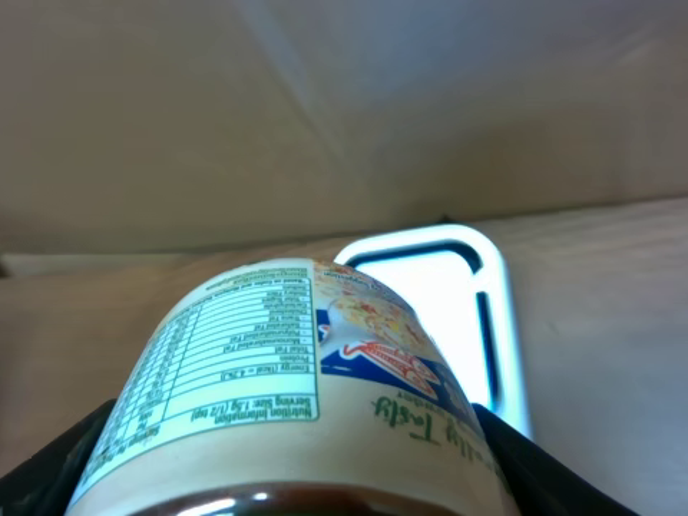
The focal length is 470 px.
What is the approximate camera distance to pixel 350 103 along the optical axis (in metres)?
0.239

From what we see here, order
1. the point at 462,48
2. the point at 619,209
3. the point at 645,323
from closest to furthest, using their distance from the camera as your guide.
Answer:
1. the point at 462,48
2. the point at 645,323
3. the point at 619,209

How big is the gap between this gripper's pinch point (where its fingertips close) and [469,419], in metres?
0.035

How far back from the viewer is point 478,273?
0.225 meters

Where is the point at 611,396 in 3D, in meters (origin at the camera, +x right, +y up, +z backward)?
(0.134, -0.070, -0.246)

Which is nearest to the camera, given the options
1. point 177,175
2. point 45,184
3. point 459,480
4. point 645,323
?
point 459,480

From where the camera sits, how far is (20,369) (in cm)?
45.8

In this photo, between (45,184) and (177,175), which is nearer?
(177,175)

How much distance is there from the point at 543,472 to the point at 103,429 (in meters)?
0.068

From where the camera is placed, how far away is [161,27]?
0.679 ft

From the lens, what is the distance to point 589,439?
242 millimetres

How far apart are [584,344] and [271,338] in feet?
0.775

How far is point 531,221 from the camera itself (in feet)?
0.992

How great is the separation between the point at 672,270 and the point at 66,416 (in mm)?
470

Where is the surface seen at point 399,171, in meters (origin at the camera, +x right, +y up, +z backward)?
(0.033, 0.053, -0.288)

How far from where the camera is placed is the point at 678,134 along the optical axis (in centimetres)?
23.3

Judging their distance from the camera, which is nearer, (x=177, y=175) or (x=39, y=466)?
(x=39, y=466)

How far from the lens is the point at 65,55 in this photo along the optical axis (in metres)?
0.231

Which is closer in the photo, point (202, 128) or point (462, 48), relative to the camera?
point (462, 48)

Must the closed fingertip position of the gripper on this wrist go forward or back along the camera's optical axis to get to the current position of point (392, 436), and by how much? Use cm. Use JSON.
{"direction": "back", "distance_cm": 3.2}

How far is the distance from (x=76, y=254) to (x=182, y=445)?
0.545 metres

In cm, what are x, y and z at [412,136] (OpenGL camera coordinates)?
(3.6, 6.6, -25.8)

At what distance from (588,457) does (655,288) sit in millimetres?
95

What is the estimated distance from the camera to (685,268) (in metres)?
0.257

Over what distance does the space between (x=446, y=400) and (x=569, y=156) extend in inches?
8.81

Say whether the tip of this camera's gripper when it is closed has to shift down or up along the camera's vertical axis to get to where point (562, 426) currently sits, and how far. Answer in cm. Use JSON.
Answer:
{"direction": "down", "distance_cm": 5.2}

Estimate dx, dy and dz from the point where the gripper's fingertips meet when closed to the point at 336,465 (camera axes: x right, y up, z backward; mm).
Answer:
(8, 9, 38)
